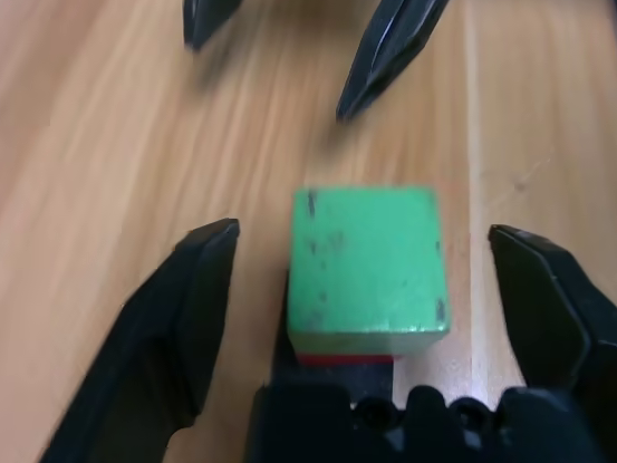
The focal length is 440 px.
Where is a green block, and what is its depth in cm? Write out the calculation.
Position in the image: (366, 259)
Edges: (289, 271), (444, 271)
Apparent size = 444 - 289 = 155 px
Actual size ≈ 4.1 cm
Distance from the camera = focal length * actual size / apparent size = 440 * 4.1 / 155 = 11.6 cm
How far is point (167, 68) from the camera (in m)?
0.25
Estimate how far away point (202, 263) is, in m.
0.09
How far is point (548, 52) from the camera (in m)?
0.26
